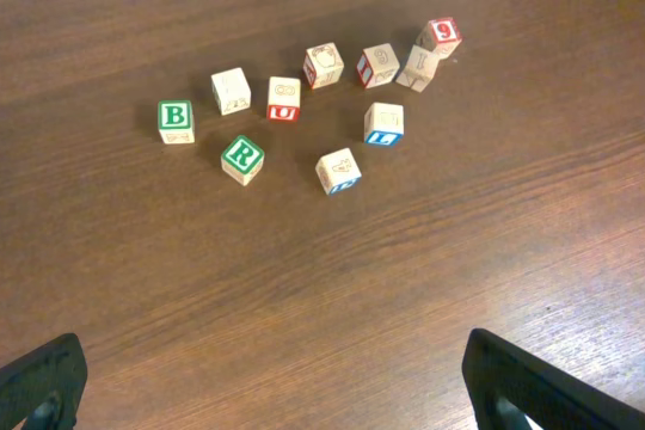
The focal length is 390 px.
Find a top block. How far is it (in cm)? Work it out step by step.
Location: (438, 40)
Endpoints: (427, 26), (455, 47)
Apparent size = sqrt((455 - 427)^2 + (47 - 26)^2) = 35 px
True size ≈ 3.9 cm
Distance = focal length * true size / apparent size = 390 * 3.9 / 35 = 43.5 cm
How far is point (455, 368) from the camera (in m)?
0.357
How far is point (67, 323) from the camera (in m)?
0.335
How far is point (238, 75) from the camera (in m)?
0.375
